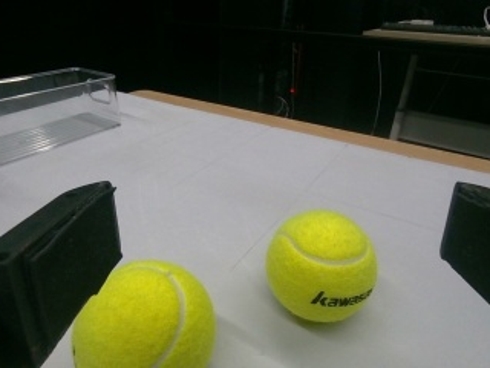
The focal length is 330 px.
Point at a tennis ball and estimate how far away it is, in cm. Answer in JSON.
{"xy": [320, 258], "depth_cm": 17.3}
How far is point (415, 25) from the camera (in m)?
1.220
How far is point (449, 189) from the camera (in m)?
0.351
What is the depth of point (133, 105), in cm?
58.7
